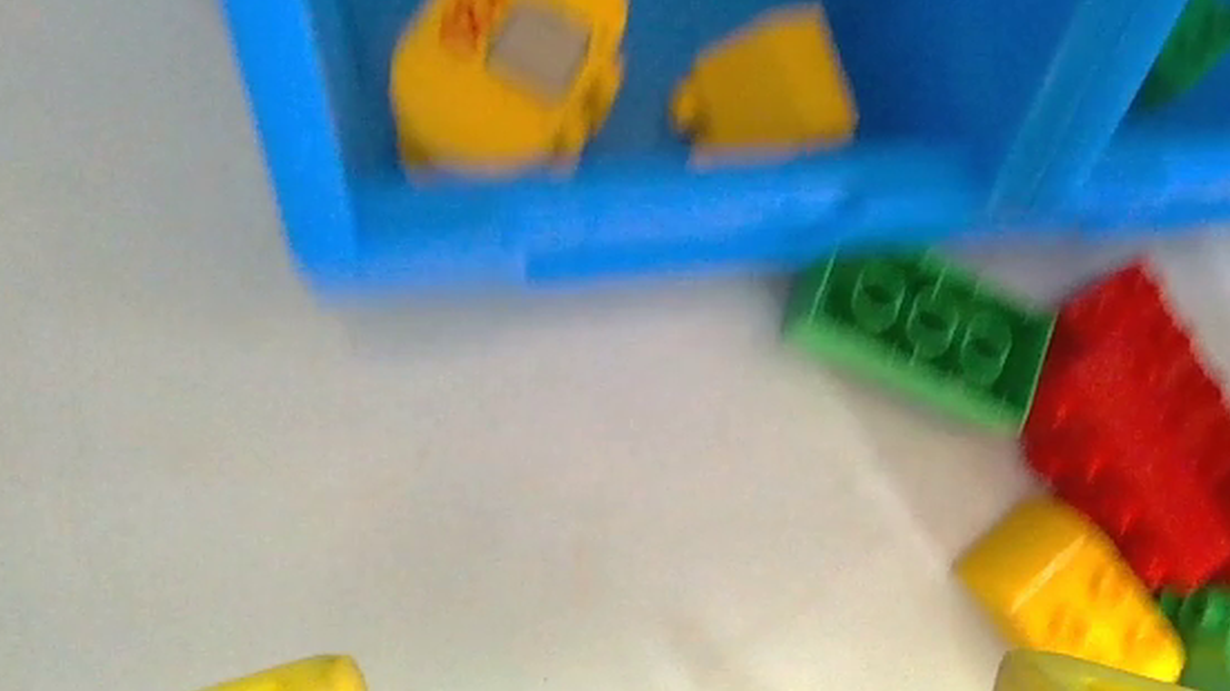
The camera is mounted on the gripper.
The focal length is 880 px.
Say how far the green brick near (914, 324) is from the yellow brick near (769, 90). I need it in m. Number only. 0.069
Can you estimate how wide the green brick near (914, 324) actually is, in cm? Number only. 3.5
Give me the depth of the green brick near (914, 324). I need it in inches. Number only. 8.7
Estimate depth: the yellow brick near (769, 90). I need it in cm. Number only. 21.3
